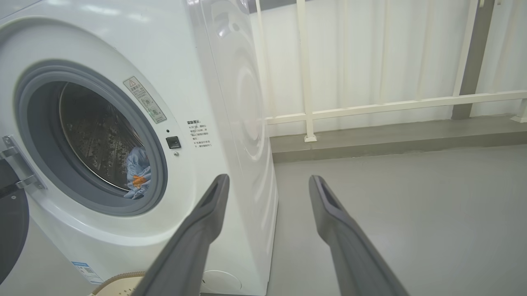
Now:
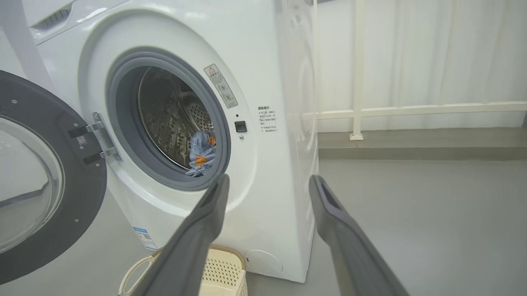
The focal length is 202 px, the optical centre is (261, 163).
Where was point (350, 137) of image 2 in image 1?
[305, 139]
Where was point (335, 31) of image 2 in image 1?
[281, 37]
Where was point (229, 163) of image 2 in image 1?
[168, 182]
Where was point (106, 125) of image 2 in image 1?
[21, 150]
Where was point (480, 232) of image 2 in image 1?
[423, 219]
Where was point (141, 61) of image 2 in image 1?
[49, 75]
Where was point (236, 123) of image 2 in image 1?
[168, 139]
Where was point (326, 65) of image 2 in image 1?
[276, 71]
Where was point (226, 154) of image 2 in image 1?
[162, 173]
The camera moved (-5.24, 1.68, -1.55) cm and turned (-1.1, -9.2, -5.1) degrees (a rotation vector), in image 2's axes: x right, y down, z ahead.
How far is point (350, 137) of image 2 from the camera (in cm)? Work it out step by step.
In image 1: (305, 139)
Lens distortion: small
Without the rotation = (305, 139) rotated by (1.1, 9.2, 5.1) degrees = (343, 139)
Parallax in x = 343 − 350 = -7 px, too small to triangulate
Depth ≈ 122.2 cm
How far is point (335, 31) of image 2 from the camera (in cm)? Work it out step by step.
In image 1: (281, 37)
Lens distortion: small
Without the rotation = (281, 37) rotated by (1.1, 9.2, 5.1) degrees = (327, 31)
Parallax in x = 327 − 335 = -8 px, too small to triangulate
Depth ≈ 109.6 cm
